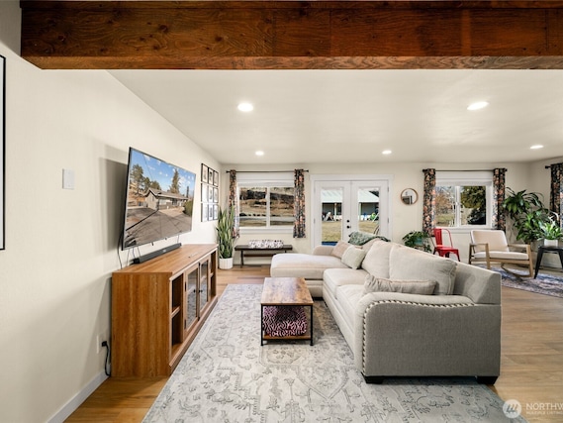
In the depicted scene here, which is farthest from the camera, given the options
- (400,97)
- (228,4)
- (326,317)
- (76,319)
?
(326,317)

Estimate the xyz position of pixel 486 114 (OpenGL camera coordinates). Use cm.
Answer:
(231, 110, -311)

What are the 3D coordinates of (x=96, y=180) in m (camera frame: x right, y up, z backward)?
(-1.37, 0.23, -1.98)

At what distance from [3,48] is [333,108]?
2.50 m

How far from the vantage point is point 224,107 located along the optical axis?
2.82 meters

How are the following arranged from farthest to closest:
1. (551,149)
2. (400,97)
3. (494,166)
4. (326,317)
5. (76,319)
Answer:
(494,166) → (551,149) → (326,317) → (400,97) → (76,319)

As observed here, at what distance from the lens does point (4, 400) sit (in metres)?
1.29

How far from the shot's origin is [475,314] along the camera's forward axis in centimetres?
200

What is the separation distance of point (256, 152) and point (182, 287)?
10.4ft

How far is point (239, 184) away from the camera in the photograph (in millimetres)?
6487

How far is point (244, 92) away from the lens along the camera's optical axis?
2465 mm

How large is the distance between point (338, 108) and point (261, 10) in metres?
1.59

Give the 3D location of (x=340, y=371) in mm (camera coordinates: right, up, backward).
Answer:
(466, -1264, -2149)

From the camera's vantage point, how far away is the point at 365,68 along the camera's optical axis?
161 centimetres

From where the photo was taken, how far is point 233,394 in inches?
74.1

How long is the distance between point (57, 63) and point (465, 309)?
3.03m

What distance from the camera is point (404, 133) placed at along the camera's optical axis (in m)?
3.86

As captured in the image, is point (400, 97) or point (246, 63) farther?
point (400, 97)

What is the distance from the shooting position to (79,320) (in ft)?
5.88

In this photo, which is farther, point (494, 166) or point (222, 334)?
point (494, 166)

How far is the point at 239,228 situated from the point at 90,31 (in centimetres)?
524

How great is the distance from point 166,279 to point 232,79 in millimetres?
1681

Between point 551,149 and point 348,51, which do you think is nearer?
point 348,51
